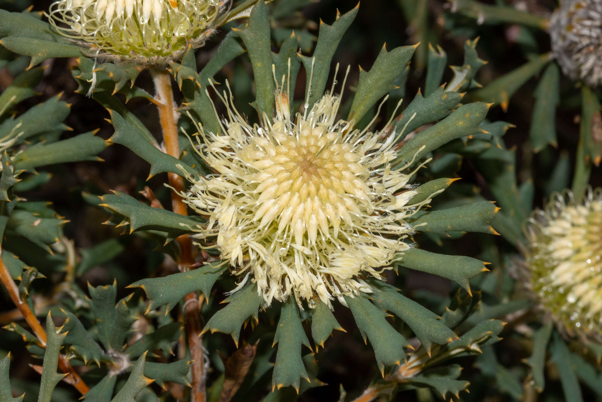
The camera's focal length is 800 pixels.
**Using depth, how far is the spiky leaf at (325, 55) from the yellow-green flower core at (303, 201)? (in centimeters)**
3.3 centimeters

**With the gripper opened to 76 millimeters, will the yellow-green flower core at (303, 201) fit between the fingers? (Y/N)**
Y

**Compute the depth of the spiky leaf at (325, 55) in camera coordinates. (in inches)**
6.6 inches

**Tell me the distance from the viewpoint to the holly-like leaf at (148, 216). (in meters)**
0.153 meters

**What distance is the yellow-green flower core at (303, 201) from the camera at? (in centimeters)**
15.8 centimeters

